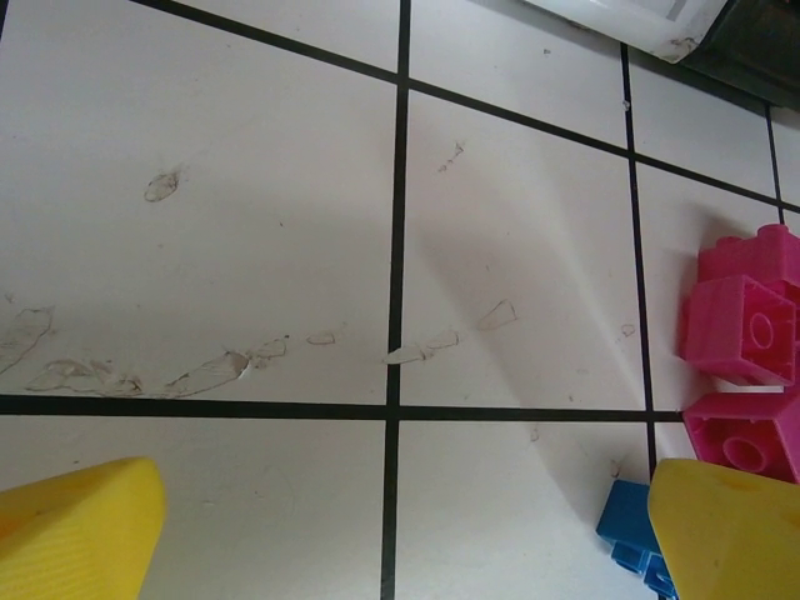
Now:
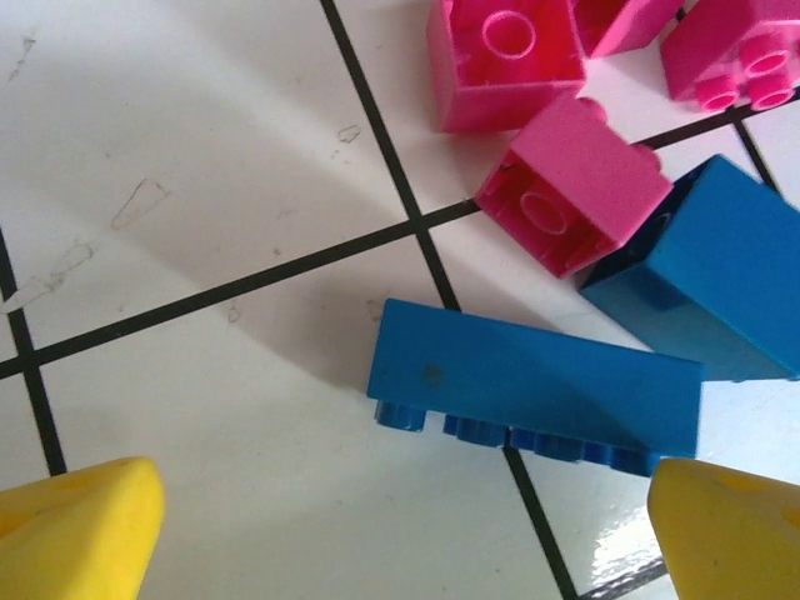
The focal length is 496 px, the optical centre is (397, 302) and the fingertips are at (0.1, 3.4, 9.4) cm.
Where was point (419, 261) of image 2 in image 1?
[644, 444]
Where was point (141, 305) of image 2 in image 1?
[480, 401]
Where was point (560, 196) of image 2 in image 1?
[778, 448]
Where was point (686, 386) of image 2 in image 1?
out of view
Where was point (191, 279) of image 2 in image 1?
[516, 395]
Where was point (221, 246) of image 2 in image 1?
[540, 378]
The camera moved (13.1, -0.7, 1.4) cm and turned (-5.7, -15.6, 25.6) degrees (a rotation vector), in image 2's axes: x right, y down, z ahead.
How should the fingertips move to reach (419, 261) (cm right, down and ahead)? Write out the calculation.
Match in image 1: (644, 444)
Lens distortion: small
Without the rotation = (644, 444) rotated by (5.7, 15.6, -25.6) degrees = (873, 241)
Parallax in x = 873 - 419 = 454 px
Pixels from centre = 873 - 397 = 476 px
Depth = (focal length * move right - pixels from centre * move ahead) / parallax = (496 * 13.1 - 476 * 1.4) / 454 = (6497.6 - 666.4) / 454 = 5831.2 / 454 = 12.8 cm
Right of the camera = (x - centre x) * depth / focal length = (419 - 397) * 12.8 / 496 = 0.6 cm
Down from the camera = (y - centre y) * depth / focal length = (261 - 302) * 12.8 / 496 = -1.1 cm
Offset = (right, down, depth) - fingertips = (0.6, -1.1, 12.8) - (0.1, 3.4, 9.4) = (0.5, -4.5, 3.4) cm
Between the fingers? no
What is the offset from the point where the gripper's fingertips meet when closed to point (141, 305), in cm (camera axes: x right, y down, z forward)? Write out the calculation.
Match in image 1: (480, 401)
Lens distortion: small
Without the rotation = (480, 401) rotated by (5.7, 15.6, -25.6) degrees = (651, 278)
Parallax in x = 651 - 141 = 510 px
Pixels from centre = 651 - 397 = 254 px
Depth = (focal length * move right - pixels from centre * move ahead) / parallax = (496 * 13.1 - 254 * 1.4) / 510 = (6497.6 - 355.6) / 510 = 6142 / 510 = 12.0 cm
Right of the camera = (x - centre x) * depth / focal length = (141 - 397) * 12.0 / 496 = -6.2 cm
Down from the camera = (y - centre y) * depth / focal length = (305 - 302) * 12.0 / 496 = 0.1 cm
Offset = (right, down, depth) - fingertips = (-6.2, 0.1, 12.0) - (0.1, 3.4, 9.4) = (-6.3, -3.3, 2.6) cm
Between the fingers? no
